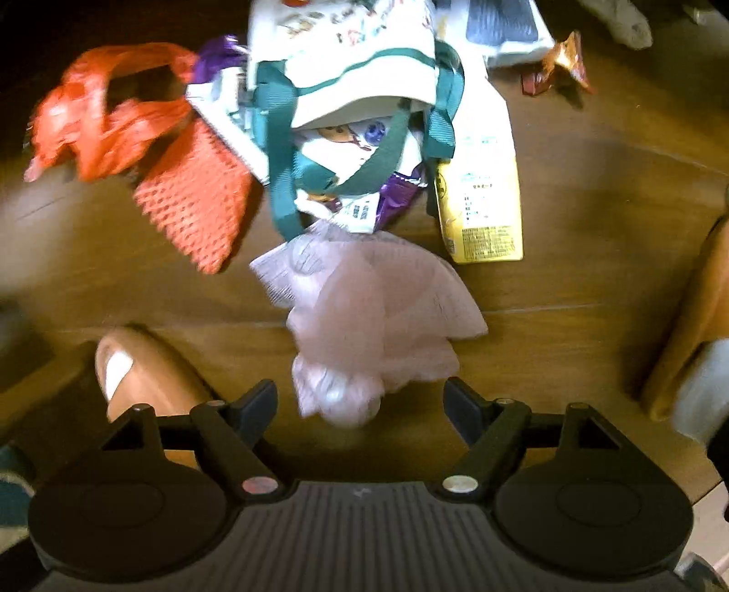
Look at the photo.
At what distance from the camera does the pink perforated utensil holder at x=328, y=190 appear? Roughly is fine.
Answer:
The camera can't see the pink perforated utensil holder from here.
How far from the camera would you say the yellow carton is? Roughly is fine.
Answer:
About 18 centimeters from the camera.
What's the depth to the candy wrapper at x=563, y=56? Roughly is fine.
Answer:
The candy wrapper at x=563, y=56 sits about 15 centimeters away.
Find a red plastic bag and give the pixel.
Answer:
x=100, y=119
